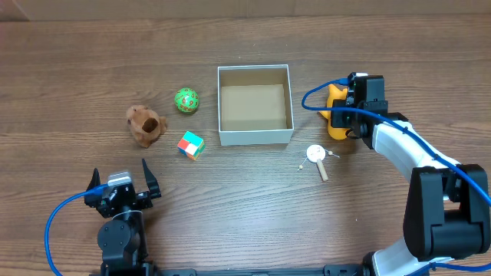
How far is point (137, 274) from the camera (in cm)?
63.1
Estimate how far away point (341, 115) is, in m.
0.839
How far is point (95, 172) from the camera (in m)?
0.736
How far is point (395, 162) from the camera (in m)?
0.585
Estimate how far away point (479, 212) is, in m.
0.459
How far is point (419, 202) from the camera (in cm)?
46.7
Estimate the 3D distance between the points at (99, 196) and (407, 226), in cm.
55.3
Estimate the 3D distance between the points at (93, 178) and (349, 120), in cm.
56.5
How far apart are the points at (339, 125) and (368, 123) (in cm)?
17.9
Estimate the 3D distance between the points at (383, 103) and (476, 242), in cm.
32.6
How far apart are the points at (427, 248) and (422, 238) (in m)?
0.014
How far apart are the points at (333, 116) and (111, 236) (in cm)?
54.6
